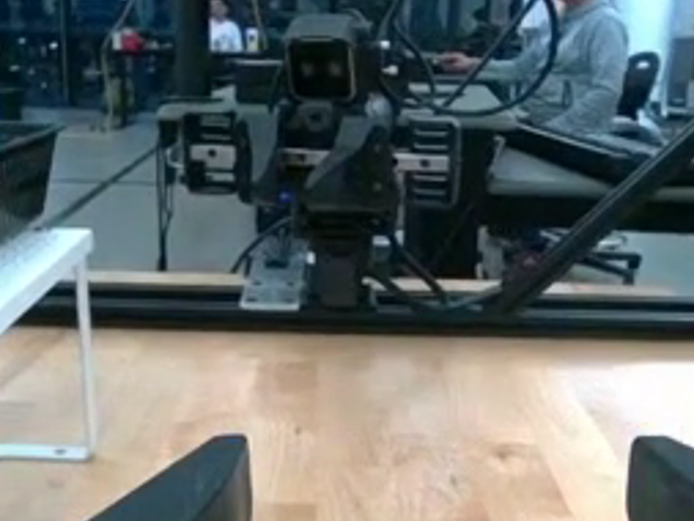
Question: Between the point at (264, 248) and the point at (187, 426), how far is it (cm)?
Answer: 36.3 centimeters

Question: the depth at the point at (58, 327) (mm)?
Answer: 742 millimeters

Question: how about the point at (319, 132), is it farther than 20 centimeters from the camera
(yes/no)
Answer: Yes

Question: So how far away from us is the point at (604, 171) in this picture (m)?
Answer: 1.114 meters

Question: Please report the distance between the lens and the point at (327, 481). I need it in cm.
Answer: 50.2 centimeters

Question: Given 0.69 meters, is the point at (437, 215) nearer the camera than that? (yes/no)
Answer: No

